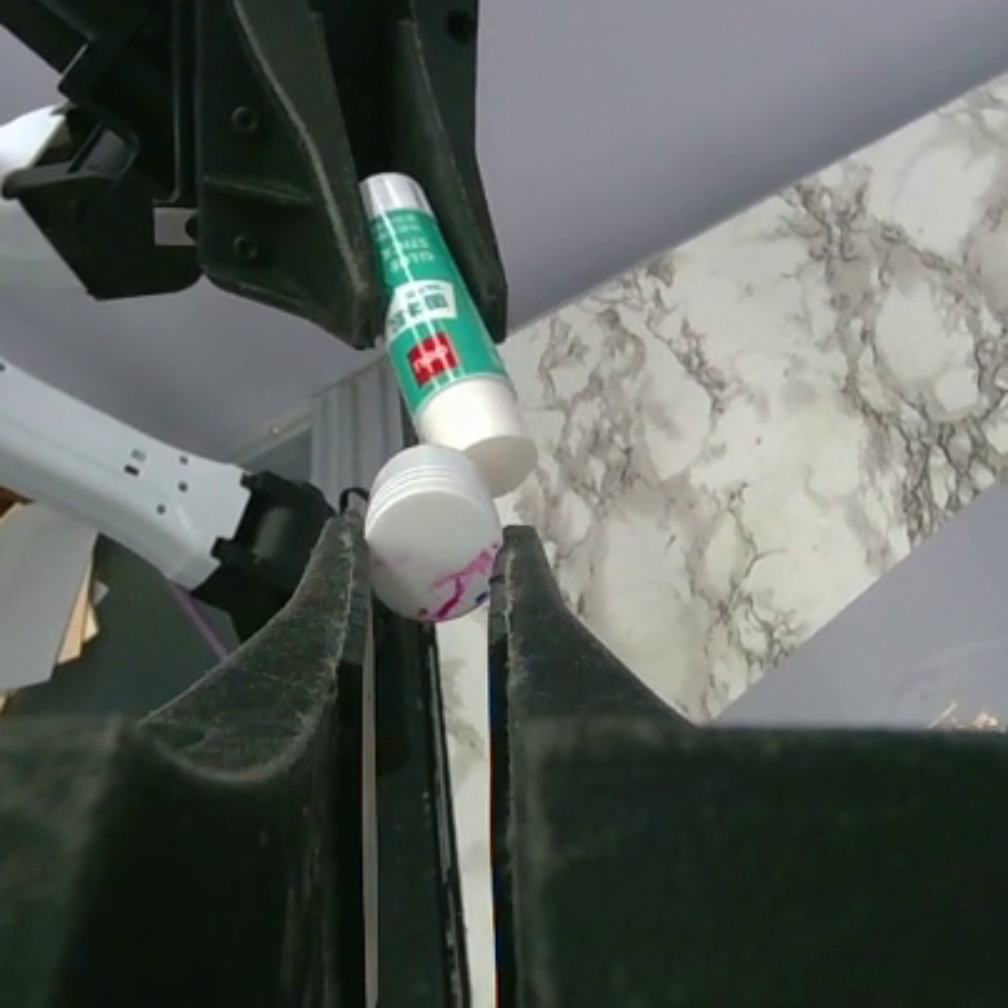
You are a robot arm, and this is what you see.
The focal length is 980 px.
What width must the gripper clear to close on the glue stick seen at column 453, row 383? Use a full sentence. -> To fit around the glue stick seen at column 453, row 383, the fingers should spread 0.018 metres.
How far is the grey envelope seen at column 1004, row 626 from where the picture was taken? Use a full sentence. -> The grey envelope seen at column 1004, row 626 has a depth from the camera of 0.462 metres.
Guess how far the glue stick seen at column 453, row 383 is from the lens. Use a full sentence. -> The depth at the glue stick seen at column 453, row 383 is 0.169 metres.
